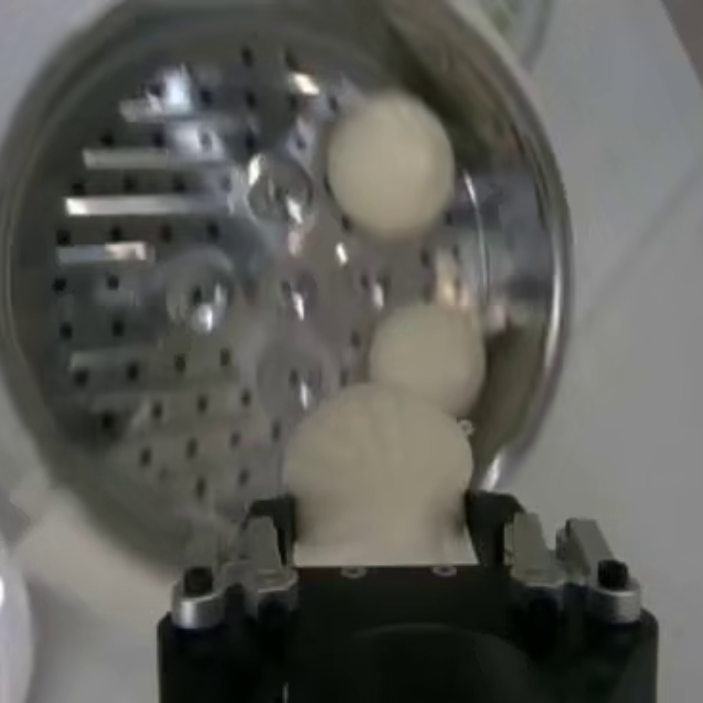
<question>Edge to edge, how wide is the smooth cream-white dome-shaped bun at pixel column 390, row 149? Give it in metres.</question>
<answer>approx. 0.075 m</answer>
